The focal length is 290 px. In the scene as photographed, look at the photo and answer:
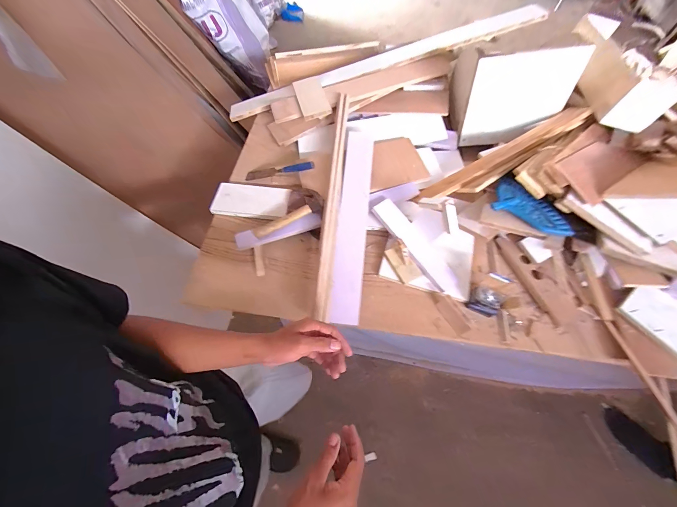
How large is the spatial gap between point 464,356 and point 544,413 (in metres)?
0.46

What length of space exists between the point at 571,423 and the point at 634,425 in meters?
0.23

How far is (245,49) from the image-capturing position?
1851mm

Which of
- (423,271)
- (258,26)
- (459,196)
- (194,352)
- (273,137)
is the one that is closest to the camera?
(194,352)

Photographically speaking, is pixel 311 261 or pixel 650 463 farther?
pixel 650 463

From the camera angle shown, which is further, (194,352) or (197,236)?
(197,236)

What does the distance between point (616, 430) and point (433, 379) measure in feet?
2.53

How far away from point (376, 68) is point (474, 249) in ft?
2.38

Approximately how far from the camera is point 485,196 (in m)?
0.91

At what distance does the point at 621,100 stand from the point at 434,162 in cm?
48.3

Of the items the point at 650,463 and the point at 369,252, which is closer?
the point at 369,252

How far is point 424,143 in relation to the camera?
3.203 ft

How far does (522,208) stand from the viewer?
0.79 metres

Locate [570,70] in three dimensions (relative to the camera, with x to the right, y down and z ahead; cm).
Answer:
(63.8, -50.3, 79.0)

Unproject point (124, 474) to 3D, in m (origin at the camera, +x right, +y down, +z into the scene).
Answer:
(-0.178, 0.184, 0.239)

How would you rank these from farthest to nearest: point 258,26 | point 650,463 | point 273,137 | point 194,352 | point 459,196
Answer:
point 258,26 > point 650,463 > point 273,137 > point 459,196 > point 194,352

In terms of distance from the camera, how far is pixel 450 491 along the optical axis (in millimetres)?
1210

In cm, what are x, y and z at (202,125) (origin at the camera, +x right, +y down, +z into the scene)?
(-76.5, -71.9, 161.8)

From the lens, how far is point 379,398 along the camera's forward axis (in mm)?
1301

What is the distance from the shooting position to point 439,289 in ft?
2.55

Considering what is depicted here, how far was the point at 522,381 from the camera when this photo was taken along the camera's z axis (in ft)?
4.39

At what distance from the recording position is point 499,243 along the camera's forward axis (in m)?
0.85
